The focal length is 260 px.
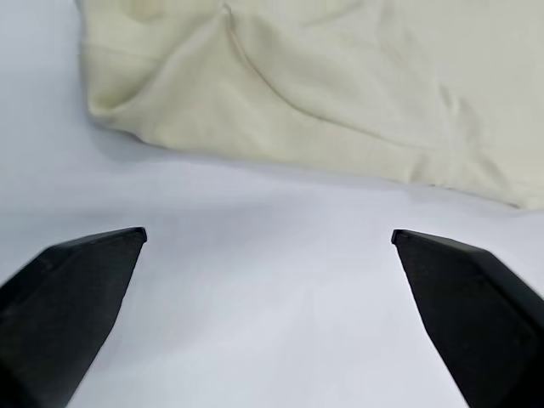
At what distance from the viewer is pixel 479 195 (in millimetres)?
196

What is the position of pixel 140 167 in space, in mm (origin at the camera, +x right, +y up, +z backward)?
(-57, 22, -112)

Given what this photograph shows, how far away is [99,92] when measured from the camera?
4.16 inches

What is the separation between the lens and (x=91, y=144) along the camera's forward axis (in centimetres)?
10.6

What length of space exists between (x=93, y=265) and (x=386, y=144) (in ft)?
0.52

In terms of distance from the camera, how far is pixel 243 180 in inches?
5.12

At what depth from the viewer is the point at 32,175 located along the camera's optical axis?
9.8cm

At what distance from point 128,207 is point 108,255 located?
0.04 m

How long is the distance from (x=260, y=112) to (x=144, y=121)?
5.4 cm

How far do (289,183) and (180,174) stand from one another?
0.06 meters

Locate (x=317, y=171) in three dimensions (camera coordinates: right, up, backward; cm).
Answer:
(2.6, 2.7, -14.6)

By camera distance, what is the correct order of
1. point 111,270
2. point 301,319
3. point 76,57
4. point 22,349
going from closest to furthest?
point 22,349 < point 111,270 < point 76,57 < point 301,319

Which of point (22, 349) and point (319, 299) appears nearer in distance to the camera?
point (22, 349)

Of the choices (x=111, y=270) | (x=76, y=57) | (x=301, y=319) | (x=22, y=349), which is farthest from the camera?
(x=301, y=319)

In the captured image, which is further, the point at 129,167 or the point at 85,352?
the point at 129,167

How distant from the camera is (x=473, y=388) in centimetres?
6.0

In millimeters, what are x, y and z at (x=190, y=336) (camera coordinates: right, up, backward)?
(-36, -52, -115)

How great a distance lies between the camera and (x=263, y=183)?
0.13m

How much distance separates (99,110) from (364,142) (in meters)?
0.13

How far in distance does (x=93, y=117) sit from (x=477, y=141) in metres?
0.24

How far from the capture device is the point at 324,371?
141 millimetres

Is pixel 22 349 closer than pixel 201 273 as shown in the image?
Yes

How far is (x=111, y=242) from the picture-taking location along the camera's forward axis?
8.0cm
